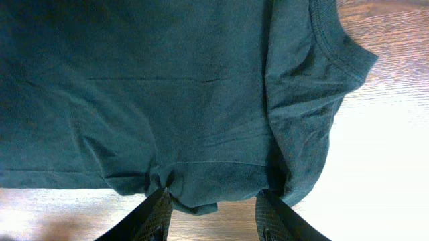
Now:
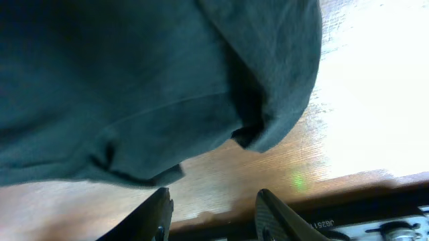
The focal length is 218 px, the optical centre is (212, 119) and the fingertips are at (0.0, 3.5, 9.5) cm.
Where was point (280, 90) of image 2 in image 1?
[299, 176]
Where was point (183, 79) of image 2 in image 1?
[240, 150]
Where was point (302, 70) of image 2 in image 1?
[313, 168]
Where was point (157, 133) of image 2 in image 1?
[212, 177]
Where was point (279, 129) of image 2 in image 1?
[292, 199]
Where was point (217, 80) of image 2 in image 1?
[260, 157]
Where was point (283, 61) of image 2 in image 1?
[304, 161]
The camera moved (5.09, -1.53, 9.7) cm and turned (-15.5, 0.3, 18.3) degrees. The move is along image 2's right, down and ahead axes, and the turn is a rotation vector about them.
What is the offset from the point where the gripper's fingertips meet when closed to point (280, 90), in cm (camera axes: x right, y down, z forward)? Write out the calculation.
In image 1: (299, 176)
Lens distortion: small
With the camera's turn undone = (299, 176) rotated by (15.5, -0.3, -18.3) degrees = (300, 88)
Parallax in x = 300 − 280 = 20 px
Pixels from centre = 300 − 212 = 88 px
Depth = (focal length × move right − pixels from centre × move ahead) ÷ parallax = (218 × 5.09 − 88 × 9.7) ÷ 20 = (1109.62 − 853.6) ÷ 20 = 256.02 ÷ 20 = 12.8 cm
Right of the camera = (x − centre x) × depth ÷ focal length = (280 − 212) × 12.8 ÷ 218 = 4.0 cm
Down from the camera = (y − centre y) × depth ÷ focal length = (90 − 119) × 12.8 ÷ 218 = -1.7 cm
Offset = (right, down, depth) − fingertips = (4.0, -1.7, 12.8) − (0.0, 3.5, 9.5) = (4.0, -5.2, 3.3) cm
Would the fingertips close on that exact spot? no
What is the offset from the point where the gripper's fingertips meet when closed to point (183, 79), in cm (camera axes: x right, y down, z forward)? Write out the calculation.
In image 1: (240, 150)
Lens distortion: small
With the camera's turn undone = (240, 150) rotated by (15.5, -0.3, -18.3) degrees = (238, 81)
Parallax in x = 238 − 183 = 55 px
Pixels from centre = 238 − 212 = 26 px
Depth = (focal length × move right − pixels from centre × move ahead) ÷ parallax = (218 × 5.09 − 26 × 9.7) ÷ 55 = (1109.62 − 252.2) ÷ 55 = 857.42 ÷ 55 = 15.6 cm
Right of the camera = (x − centre x) × depth ÷ focal length = (183 − 212) × 15.6 ÷ 218 = -2.1 cm
Down from the camera = (y − centre y) × depth ÷ focal length = (79 − 119) × 15.6 ÷ 218 = -2.9 cm
Offset = (right, down, depth) − fingertips = (-2.1, -2.9, 15.6) − (0.0, 3.5, 9.5) = (-2.1, -6.4, 6.1) cm
Would the fingertips close on that exact spot? no
